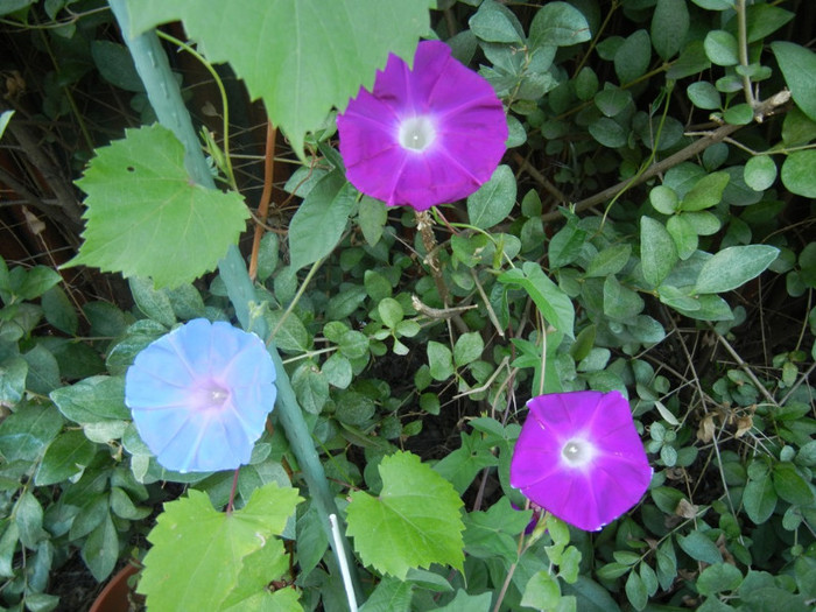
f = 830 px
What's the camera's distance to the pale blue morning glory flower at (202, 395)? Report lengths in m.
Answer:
0.478 m
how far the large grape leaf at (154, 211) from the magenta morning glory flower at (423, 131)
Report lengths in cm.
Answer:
16.1 cm
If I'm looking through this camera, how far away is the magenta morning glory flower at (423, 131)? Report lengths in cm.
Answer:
47.3 cm
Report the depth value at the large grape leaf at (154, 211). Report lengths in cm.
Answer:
39.3 cm
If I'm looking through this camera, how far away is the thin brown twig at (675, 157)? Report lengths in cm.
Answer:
56.6 cm
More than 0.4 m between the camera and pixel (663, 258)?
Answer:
Yes
